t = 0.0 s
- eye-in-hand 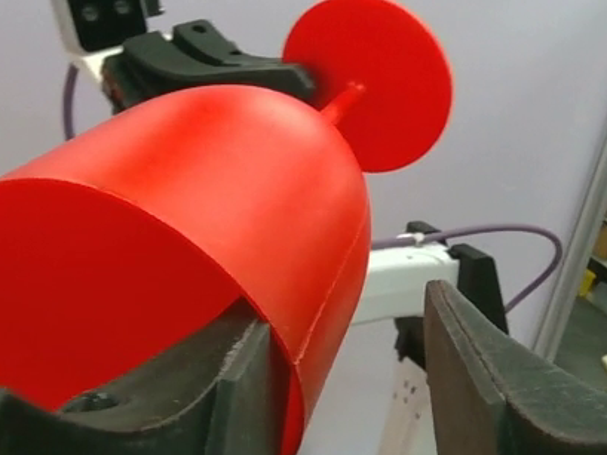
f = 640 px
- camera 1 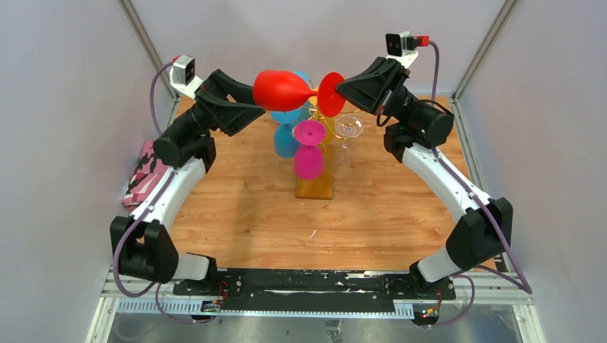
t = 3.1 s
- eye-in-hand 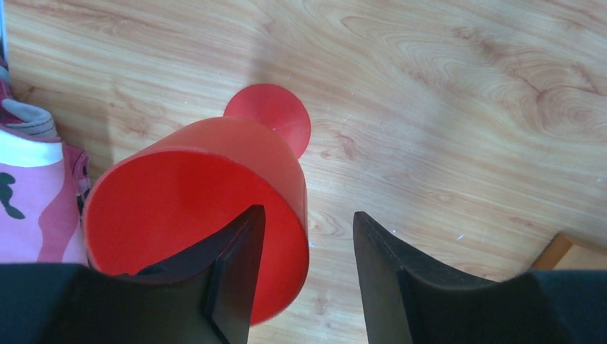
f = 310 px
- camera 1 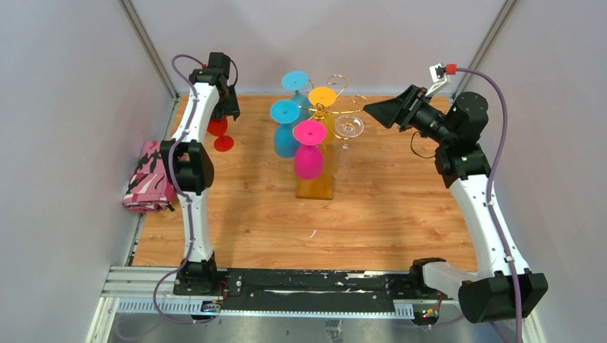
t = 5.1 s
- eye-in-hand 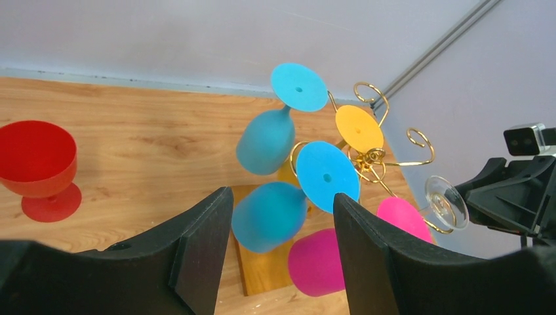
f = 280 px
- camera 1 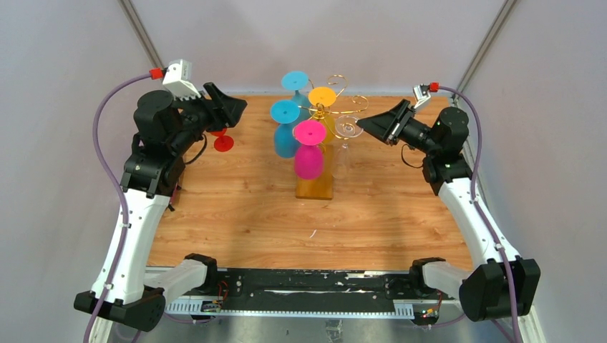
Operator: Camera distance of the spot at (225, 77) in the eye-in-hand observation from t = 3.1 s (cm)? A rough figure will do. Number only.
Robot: 25
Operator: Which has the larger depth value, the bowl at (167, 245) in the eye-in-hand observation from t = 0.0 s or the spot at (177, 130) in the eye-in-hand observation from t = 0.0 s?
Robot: spot at (177, 130) in the eye-in-hand observation from t = 0.0 s
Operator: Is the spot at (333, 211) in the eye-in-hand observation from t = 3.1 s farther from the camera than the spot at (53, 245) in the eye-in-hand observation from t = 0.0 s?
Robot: Yes
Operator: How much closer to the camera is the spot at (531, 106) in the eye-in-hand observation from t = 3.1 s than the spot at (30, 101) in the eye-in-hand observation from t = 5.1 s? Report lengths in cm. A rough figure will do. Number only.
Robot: 26
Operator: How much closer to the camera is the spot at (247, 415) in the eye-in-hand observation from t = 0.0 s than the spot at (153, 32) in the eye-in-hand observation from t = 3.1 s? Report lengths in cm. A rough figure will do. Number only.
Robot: 14
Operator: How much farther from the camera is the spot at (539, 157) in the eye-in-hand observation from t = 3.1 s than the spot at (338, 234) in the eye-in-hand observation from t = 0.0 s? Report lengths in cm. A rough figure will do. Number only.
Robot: 11
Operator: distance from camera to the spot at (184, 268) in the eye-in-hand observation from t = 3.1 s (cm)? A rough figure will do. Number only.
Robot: 8
